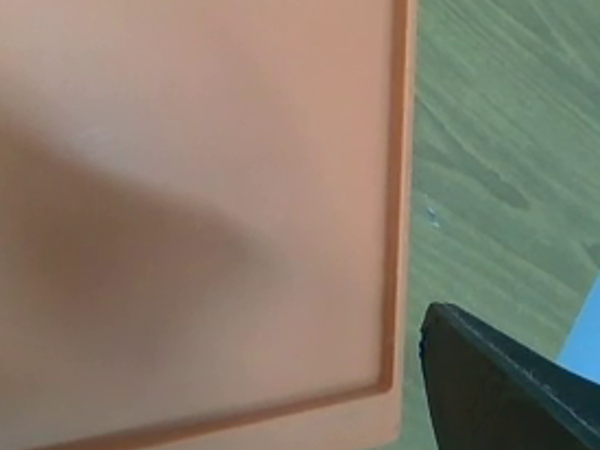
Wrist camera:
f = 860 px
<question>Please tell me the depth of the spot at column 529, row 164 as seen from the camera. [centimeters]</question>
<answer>~43.8 cm</answer>
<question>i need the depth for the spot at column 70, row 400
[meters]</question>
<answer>~0.164 m</answer>
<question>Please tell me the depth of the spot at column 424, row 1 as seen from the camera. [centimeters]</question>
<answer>~38.3 cm</answer>
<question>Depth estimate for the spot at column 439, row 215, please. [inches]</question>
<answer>~16.1 in</answer>
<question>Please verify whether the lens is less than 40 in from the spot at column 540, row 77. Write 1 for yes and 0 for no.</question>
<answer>1</answer>
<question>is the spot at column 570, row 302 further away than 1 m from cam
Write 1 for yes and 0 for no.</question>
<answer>0</answer>
